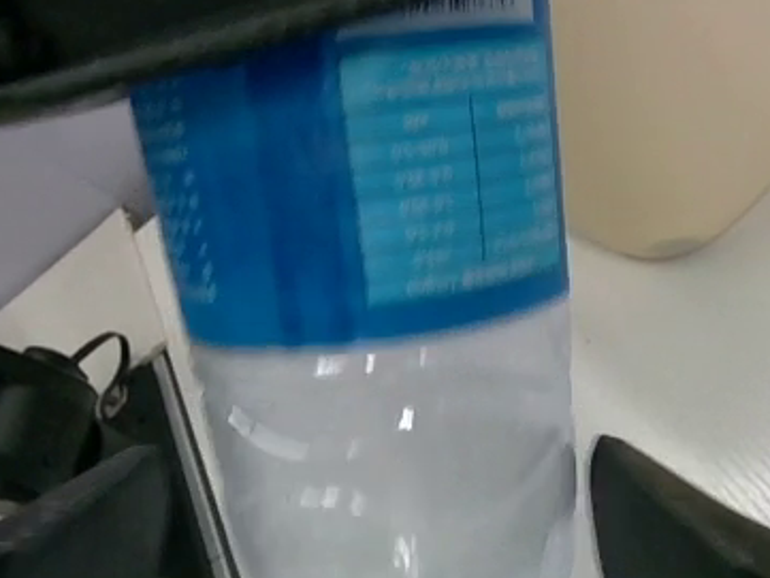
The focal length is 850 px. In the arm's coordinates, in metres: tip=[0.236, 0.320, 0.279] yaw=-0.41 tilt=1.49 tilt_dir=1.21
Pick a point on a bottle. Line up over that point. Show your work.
Bottle: at (357, 175)
Spot straight below the gripper: (377, 461)
Offset right in the picture ≈ 0.027 m, after correcting for the viewing angle (in raw pixels, the point is left of the landing spot)
Offset up in the picture ≈ 0.010 m
Picture right, in the arm's axes = (cos(yaw), sin(yaw)) = (cos(-0.41), sin(-0.41)) = (0.917, -0.399)
Picture up, in the arm's axes = (-sin(yaw), cos(yaw)) = (0.399, 0.917)
Move = offset right × picture right + offset up × picture up = 0.027 × (0.917, -0.399) + 0.010 × (0.399, 0.917) = (0.029, -0.002) m
Goal = tip + move = (0.236, 0.320) + (0.029, -0.002) = (0.265, 0.318) m
Length of the move = √(0.029² + (-0.002)²) = 0.029 m
Already lined up (within 0.02 m)? 0.029 ≥ 0.02, so no
